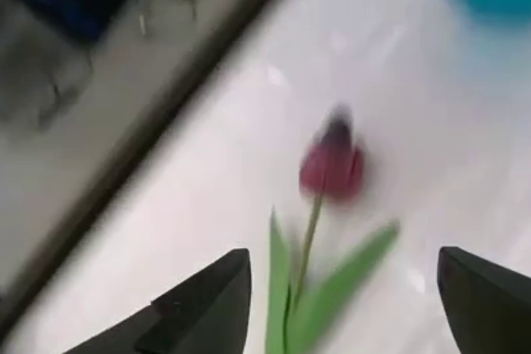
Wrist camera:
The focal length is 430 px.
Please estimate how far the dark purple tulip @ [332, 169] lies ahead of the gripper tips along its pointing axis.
141 millimeters or so.
